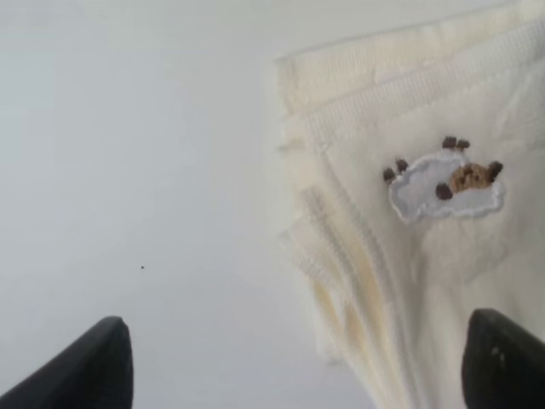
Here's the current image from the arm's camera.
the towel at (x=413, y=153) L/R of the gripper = right
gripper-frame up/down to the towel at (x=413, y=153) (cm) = 1.0 up
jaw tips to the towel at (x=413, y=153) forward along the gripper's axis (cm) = 11.1
